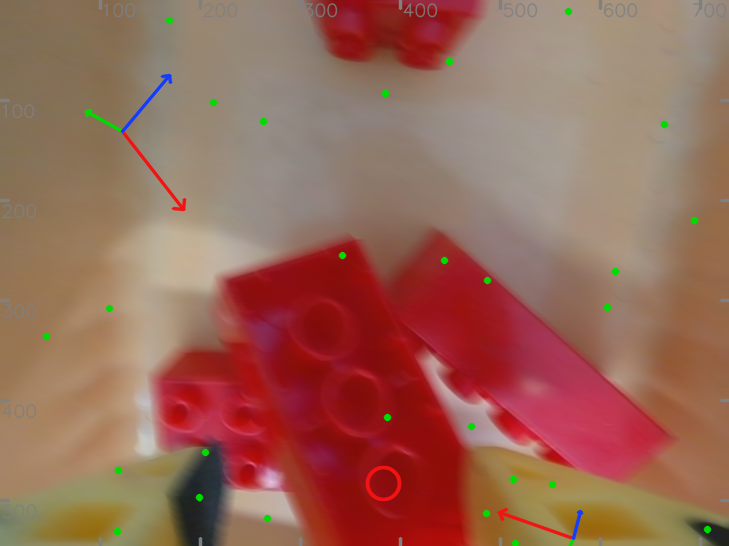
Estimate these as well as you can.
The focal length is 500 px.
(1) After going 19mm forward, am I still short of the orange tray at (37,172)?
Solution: Yes
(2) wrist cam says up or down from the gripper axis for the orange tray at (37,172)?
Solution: up
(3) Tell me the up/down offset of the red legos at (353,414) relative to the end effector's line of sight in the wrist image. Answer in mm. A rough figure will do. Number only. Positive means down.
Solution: -6
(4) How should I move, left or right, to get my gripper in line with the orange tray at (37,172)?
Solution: left
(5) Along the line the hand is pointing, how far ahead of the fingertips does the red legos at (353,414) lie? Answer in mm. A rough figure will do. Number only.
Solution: 10
